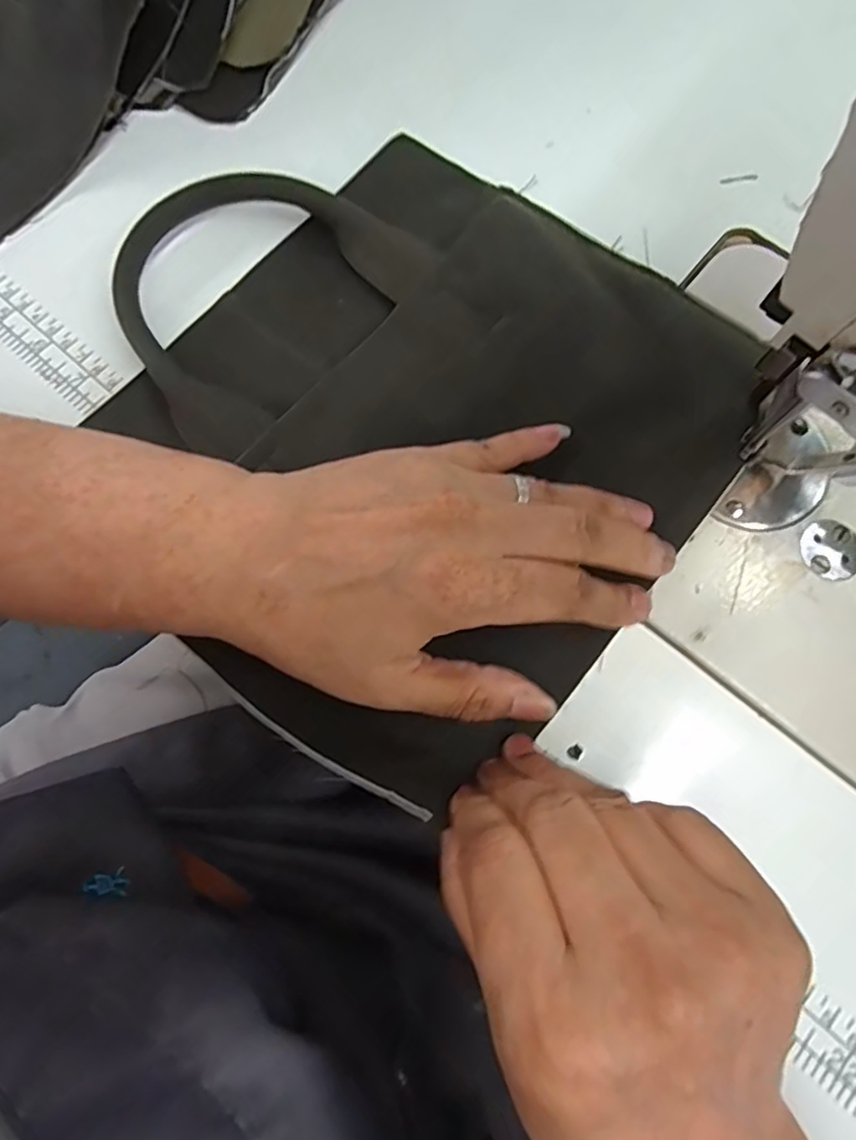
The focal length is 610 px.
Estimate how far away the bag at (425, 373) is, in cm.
25.3
